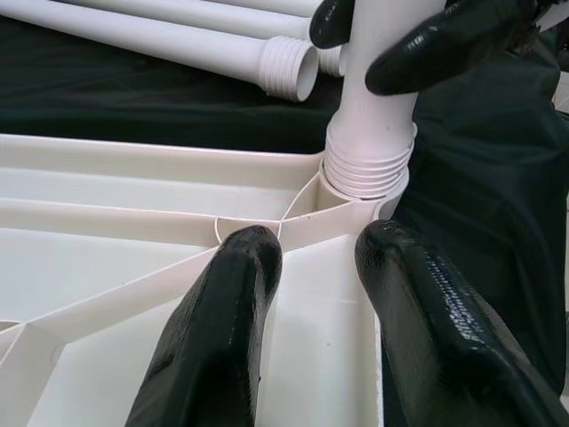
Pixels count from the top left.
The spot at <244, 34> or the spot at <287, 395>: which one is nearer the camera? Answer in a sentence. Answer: When the spot at <244, 34> and the spot at <287, 395> are compared by distance to the camera, the closer is the spot at <287, 395>.
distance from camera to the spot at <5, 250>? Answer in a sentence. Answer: From the lens, the spot at <5, 250> is about 20.4 centimetres away.
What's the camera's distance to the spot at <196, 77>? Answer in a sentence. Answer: Measured from the camera, the spot at <196, 77> is 29.5 centimetres away.
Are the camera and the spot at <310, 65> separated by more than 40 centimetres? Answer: no
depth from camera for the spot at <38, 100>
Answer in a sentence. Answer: From the lens, the spot at <38, 100> is about 28.7 centimetres away.
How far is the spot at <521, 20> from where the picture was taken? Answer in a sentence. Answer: Relative to the camera, the spot at <521, 20> sits at a depth of 14.1 centimetres.
